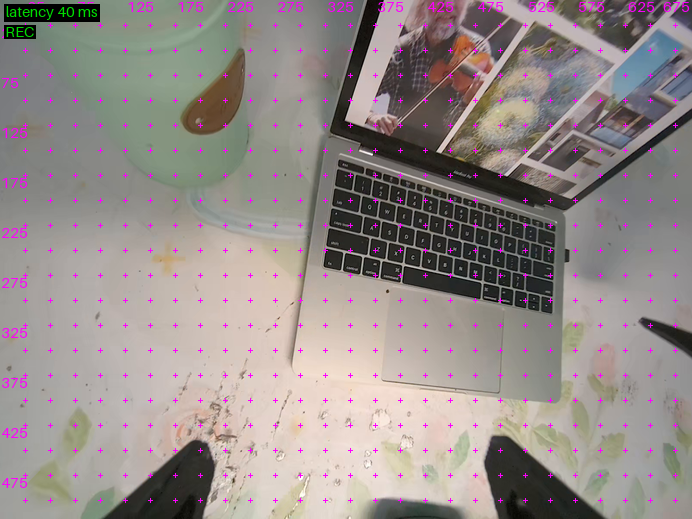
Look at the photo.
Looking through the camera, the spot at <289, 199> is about 10.9 in away.
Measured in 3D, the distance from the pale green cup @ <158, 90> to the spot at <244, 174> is 4.6 in.
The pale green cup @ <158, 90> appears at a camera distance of 6.0 in.
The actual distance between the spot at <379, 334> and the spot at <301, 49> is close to 10.8 in.
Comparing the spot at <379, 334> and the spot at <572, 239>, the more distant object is the spot at <572, 239>.
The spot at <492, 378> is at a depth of 11.8 in.
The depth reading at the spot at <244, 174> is 10.6 in.
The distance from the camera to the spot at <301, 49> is 11.9 in.
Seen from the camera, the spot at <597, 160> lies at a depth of 11.4 in.
